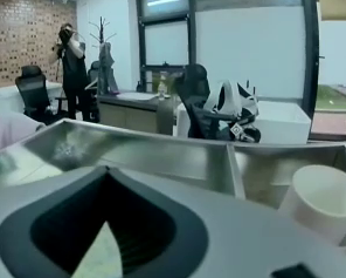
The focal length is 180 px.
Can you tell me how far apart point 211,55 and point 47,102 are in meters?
2.75

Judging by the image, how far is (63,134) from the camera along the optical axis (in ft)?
1.16

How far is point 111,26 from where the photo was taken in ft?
8.45

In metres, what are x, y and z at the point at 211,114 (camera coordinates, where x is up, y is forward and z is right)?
(0.196, 1.568, 0.324)

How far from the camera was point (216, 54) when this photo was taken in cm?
261.0

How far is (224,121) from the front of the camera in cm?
151.3

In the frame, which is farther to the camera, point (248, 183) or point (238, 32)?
point (238, 32)

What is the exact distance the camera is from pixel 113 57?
282.7 cm

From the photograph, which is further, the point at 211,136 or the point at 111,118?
the point at 111,118

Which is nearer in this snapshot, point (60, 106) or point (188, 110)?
point (188, 110)

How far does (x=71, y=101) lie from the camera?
232.8 centimetres

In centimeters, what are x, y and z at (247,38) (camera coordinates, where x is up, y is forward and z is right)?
(134.2, 237.6, 117.1)

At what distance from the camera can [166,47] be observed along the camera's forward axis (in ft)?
9.14

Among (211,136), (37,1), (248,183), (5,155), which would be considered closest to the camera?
(5,155)

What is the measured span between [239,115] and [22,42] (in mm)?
3409

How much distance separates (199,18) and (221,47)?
575 mm

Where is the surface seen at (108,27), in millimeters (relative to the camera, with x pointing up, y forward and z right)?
(1977, 2608, -1081)

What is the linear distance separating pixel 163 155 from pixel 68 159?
0.761 feet

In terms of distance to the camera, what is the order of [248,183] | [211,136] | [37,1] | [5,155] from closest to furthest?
[5,155] → [248,183] → [211,136] → [37,1]

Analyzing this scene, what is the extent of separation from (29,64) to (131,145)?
3335mm

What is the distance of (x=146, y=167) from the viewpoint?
346 mm

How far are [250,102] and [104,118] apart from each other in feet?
5.17

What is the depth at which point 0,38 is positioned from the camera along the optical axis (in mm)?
1596
